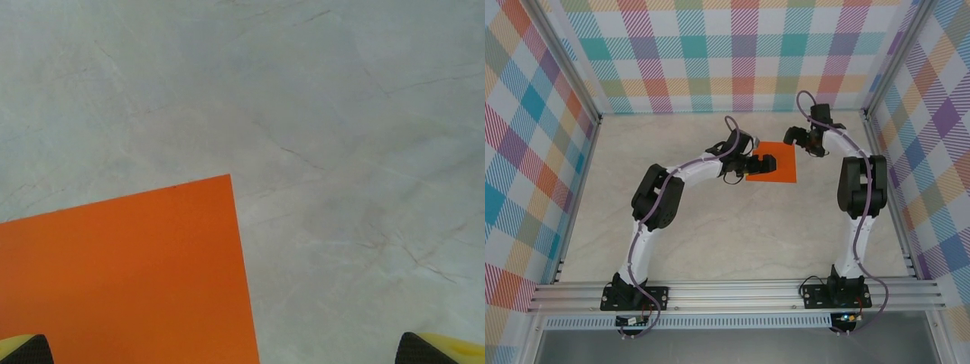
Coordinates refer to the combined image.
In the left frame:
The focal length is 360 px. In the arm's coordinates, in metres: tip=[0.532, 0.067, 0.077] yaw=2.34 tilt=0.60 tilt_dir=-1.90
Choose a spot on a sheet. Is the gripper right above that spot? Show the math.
Sheet: at (115, 308)
Where the gripper would land: (265, 310)
Offset right in the picture ≈ -0.073 m
Offset up in the picture ≈ -0.002 m
Picture right, in the arm's axes = (cos(yaw), sin(yaw)) = (cos(2.34), sin(2.34)) = (-0.696, 0.718)
Picture up, in the arm's axes = (-sin(yaw), cos(yaw)) = (-0.718, -0.696)
Move = offset right · picture right + offset up · picture up = -0.073 · (-0.696, 0.718) + (-0.002) · (-0.718, -0.696) = (0.052, -0.051) m
Target = tip + move = (0.532, 0.067) + (0.052, -0.051) = (0.584, 0.016) m
Distance to move = √(0.052² + (-0.051)²) = 0.073 m
Lined up (within 0.02 m)? 0.073 ≥ 0.02, so no
